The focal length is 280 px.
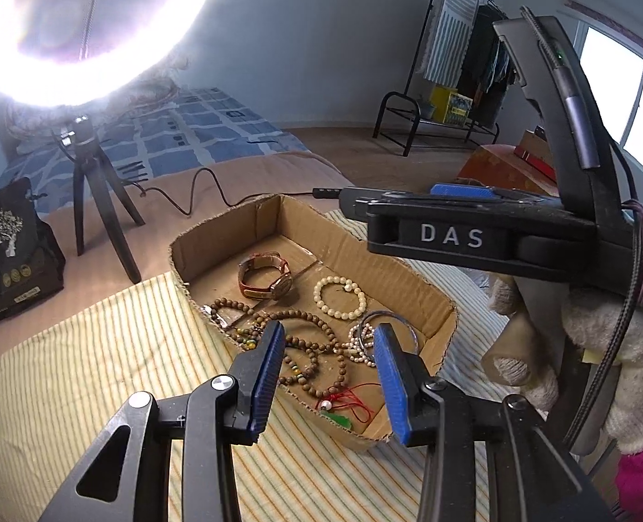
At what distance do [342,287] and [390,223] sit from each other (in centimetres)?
23.8

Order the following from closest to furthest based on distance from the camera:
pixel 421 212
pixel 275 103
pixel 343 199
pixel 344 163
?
pixel 421 212 < pixel 343 199 < pixel 344 163 < pixel 275 103

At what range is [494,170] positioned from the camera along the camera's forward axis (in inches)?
51.14

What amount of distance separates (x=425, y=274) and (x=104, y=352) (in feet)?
1.343

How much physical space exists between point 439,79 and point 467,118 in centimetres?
63.8

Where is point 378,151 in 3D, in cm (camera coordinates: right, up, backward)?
(35.5, 68.7, -165.5)

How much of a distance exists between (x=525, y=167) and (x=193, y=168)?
1670 millimetres

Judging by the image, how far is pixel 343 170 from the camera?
1.355 m

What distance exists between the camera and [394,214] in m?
0.091

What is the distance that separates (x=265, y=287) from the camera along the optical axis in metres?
0.307

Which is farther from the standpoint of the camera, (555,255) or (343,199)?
(343,199)

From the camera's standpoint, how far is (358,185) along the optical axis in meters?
1.264

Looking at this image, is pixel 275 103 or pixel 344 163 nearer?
pixel 344 163

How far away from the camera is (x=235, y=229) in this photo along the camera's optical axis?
320 mm

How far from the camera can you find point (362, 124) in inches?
79.26

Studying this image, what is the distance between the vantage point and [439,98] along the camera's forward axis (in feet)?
5.616

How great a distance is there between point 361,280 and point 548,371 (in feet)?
0.792

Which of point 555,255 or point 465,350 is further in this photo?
point 465,350

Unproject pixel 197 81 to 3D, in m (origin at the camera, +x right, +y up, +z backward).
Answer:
(-0.671, 0.958, -1.182)

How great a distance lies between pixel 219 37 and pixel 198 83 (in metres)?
0.283

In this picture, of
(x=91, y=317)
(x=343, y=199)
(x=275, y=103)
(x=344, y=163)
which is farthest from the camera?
(x=275, y=103)

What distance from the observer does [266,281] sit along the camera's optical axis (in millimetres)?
313

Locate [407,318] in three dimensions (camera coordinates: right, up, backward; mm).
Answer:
(97, -65, -305)
